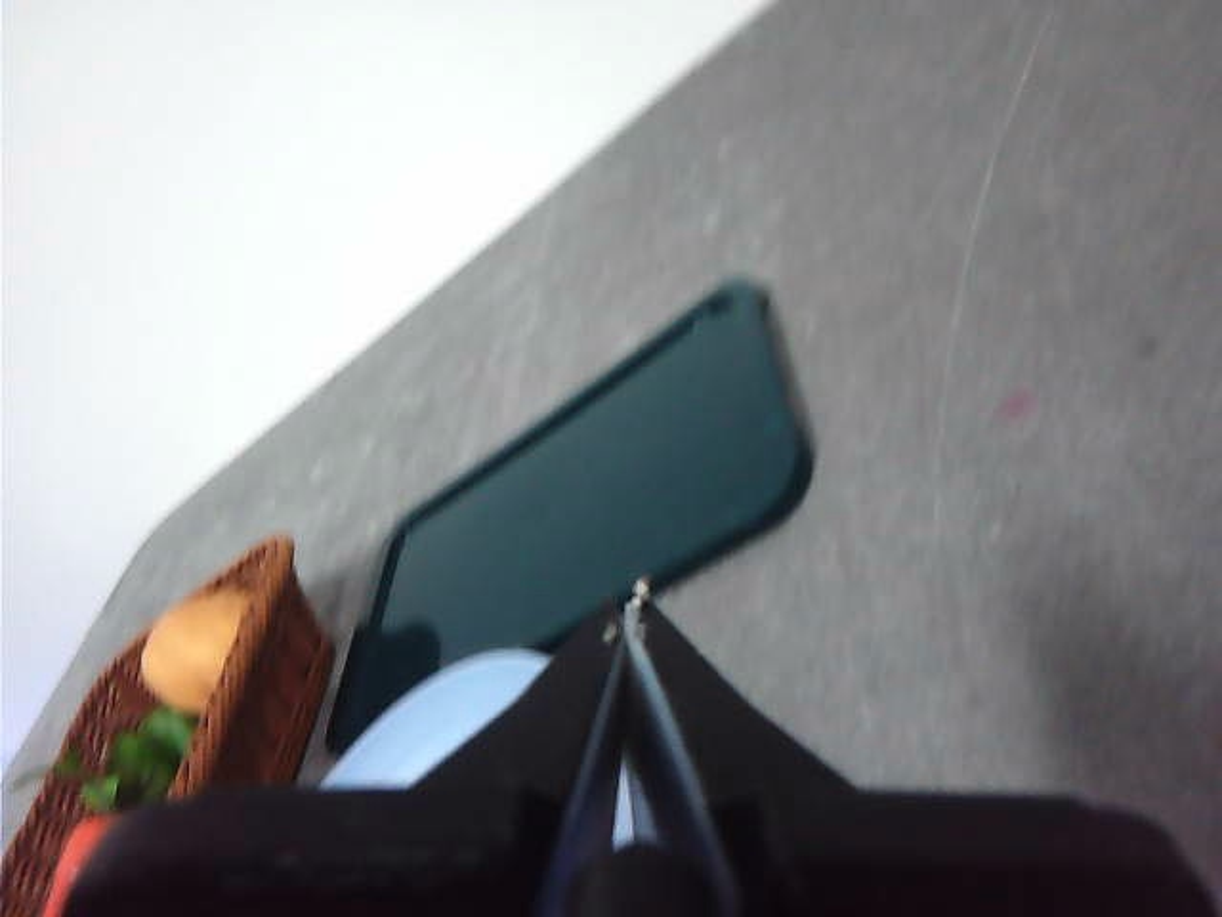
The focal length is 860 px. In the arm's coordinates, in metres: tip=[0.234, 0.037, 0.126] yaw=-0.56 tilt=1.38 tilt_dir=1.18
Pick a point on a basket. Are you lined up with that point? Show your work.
Basket: pixel (256, 721)
Going straight down, the gripper lands: below the picture
Offset right in the picture ≈ -0.281 m
Offset up in the picture ≈ 0.167 m
Picture right, in the arm's axes = (cos(yaw), sin(yaw)) = (cos(-0.56), sin(-0.56)) = (0.847, -0.531)
Picture up, in the arm's axes = (-sin(yaw), cos(yaw)) = (0.531, 0.847)
Move = offset right × picture right + offset up × picture up = -0.281 × (0.847, -0.531) + 0.167 × (0.531, 0.847) = (-0.149, 0.291) m
Target = tip + move = (0.234, 0.037) + (-0.149, 0.291) = (0.085, 0.328) m
Length of the move = √((-0.149)² + 0.291²) = 0.327 m
Lined up (within 0.02 m)? 0.327 ≥ 0.02, so no
